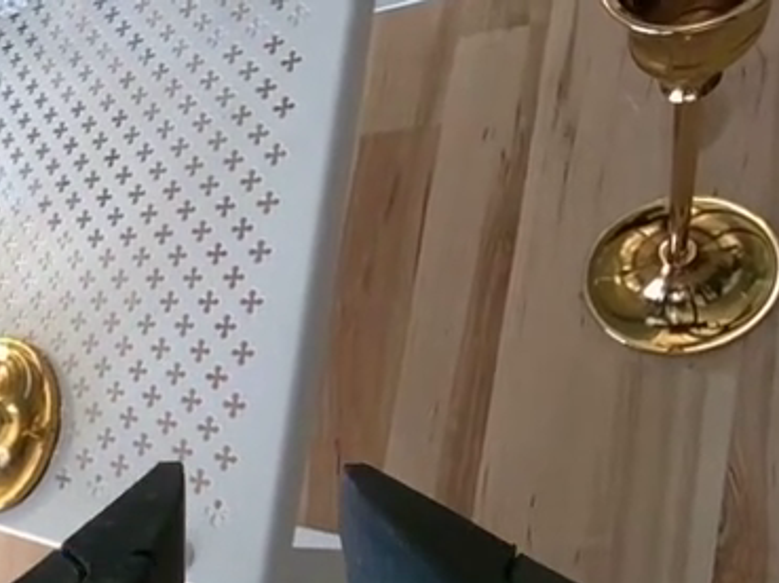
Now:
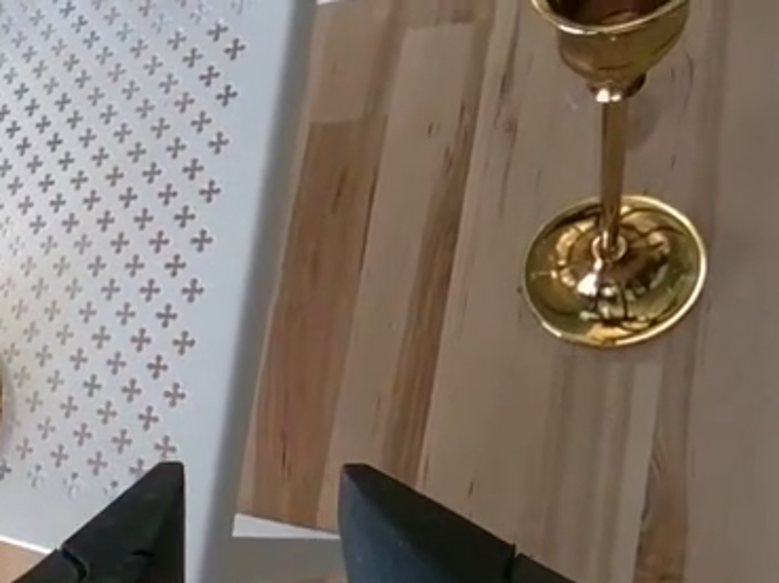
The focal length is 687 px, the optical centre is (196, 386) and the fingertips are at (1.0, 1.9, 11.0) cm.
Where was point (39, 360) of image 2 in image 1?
[98, 371]
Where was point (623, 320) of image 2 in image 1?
[692, 326]
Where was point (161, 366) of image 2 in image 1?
[220, 376]
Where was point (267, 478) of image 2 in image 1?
[321, 488]
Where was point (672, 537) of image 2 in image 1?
[752, 553]
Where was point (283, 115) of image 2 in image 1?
[342, 124]
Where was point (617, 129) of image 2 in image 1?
[690, 128]
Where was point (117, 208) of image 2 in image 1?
[174, 220]
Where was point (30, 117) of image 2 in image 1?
[87, 133]
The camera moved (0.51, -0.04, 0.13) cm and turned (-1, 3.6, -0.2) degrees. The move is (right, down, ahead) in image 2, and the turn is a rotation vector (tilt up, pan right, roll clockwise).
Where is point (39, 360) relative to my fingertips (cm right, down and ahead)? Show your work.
Match in image 1: (98, 371)
Lens distortion: small
With the camera's turn undone = (98, 371) rotated by (1, -3.6, 0.2) degrees = (54, 358)
Parallax in x = 54 - 39 = 15 px
Pixels from centre = 54 - 196 = -142 px
Depth = (focal length * move right - pixels from centre * move ahead) / parallax = (687 * 0.51 - (-142) * 0.13) / 15 = (350.37 - (-18.46)) / 15 = 368.83 / 15 = 24.6 cm
Right of the camera = (x - centre x) * depth / focal length = (39 - 196) * 24.6 / 687 = -5.6 cm
Down from the camera = (y - centre y) * depth / focal length = (360 - 386) * 24.6 / 687 = -0.9 cm
Offset = (right, down, depth) - fingertips = (-5.6, -0.9, 24.6) - (1.0, 1.9, 11.0) = (-6.6, -2.8, 13.6) cm
Between the fingers? no
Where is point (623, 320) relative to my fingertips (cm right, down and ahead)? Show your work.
Match in image 1: (692, 326)
Lens distortion: small
With the camera's turn undone = (692, 326) rotated by (1, -3.6, 0.2) degrees = (630, 318)
Parallax in x = 630 - 623 = 7 px, too small to triangulate
Depth ~ 28.6 cm
Right of the camera ~ 18.0 cm
Down from the camera ~ -2.8 cm
Offset = (right, down, depth) - fingertips = (18.0, -2.8, 28.6) - (1.0, 1.9, 11.0) = (17.0, -4.7, 17.6) cm
Between the fingers? no
